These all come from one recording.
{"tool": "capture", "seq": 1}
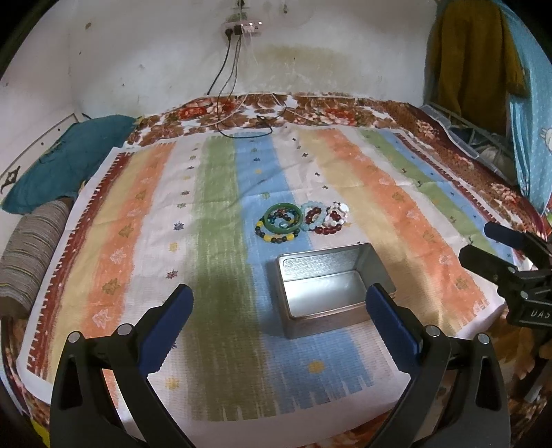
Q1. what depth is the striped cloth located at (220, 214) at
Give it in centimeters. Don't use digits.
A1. Forty-two centimetres.

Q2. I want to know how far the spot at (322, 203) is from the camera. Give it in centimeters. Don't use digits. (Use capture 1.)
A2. Forty-four centimetres.

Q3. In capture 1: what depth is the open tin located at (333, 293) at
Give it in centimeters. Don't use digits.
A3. Thirty centimetres.

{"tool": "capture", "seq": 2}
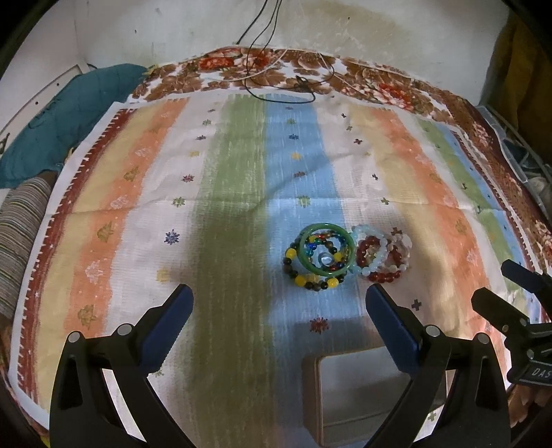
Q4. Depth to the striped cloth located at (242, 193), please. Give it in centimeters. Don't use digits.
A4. Thirty-two centimetres.

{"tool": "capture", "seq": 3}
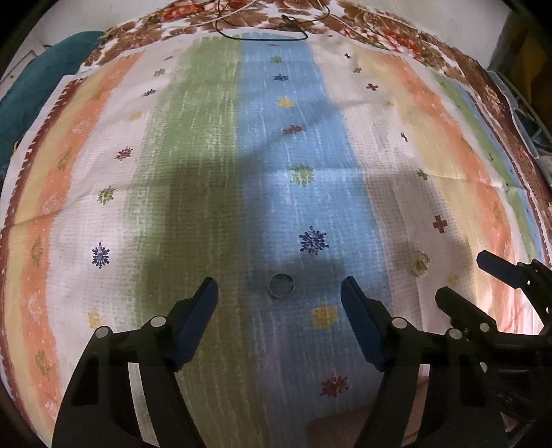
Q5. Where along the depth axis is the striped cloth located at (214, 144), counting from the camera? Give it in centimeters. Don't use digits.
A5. Nineteen centimetres.

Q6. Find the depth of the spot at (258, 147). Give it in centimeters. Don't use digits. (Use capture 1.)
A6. Sixty-three centimetres.

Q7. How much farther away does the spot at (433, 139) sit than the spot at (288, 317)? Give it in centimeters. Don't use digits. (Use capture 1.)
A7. Sixty-four centimetres.

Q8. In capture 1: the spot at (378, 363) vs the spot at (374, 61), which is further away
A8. The spot at (374, 61).

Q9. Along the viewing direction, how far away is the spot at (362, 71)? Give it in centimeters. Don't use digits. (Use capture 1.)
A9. Eighty-six centimetres.

